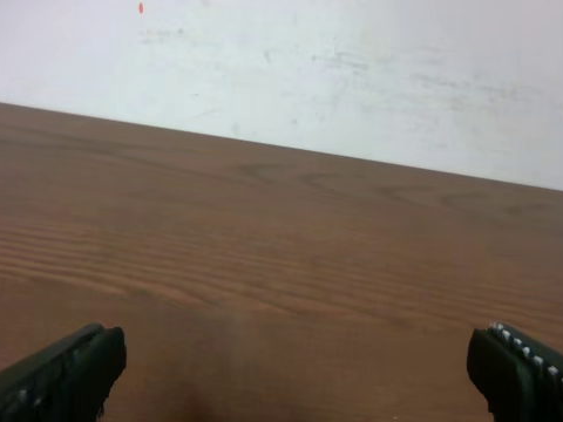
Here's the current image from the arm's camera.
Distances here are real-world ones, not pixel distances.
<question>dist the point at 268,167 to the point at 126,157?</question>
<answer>19.1 centimeters.</answer>
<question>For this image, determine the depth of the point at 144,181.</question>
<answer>47.3 centimeters.</answer>
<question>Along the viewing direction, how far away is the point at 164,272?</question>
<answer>34.9 centimeters.</answer>
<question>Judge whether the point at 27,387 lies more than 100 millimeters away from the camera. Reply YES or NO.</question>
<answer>NO.</answer>
